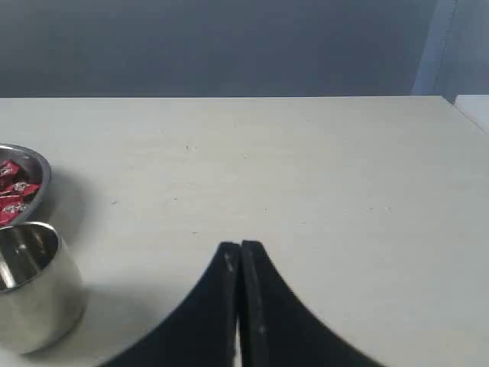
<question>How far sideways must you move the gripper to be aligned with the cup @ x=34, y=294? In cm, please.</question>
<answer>13cm to the left, approximately.</answer>
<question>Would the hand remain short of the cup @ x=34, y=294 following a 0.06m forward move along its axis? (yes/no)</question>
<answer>yes</answer>
